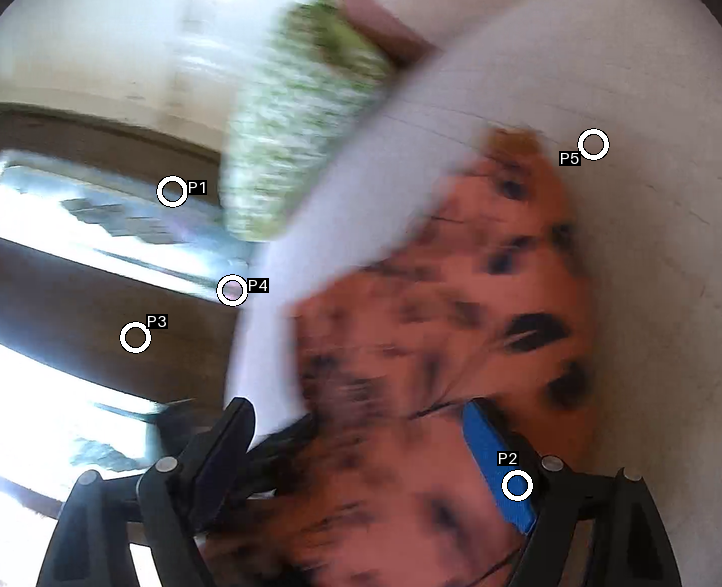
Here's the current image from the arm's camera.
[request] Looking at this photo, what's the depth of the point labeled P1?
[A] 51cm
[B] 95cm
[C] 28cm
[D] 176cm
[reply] [B]
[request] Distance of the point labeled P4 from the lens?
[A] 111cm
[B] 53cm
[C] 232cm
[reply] [A]
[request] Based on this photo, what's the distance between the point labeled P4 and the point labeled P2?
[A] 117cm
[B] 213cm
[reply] [A]
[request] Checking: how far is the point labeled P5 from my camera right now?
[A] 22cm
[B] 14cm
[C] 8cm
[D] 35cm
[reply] [B]
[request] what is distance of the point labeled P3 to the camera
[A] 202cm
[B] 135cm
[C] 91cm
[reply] [C]
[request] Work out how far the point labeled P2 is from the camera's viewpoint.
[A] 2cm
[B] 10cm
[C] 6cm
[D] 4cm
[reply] [C]
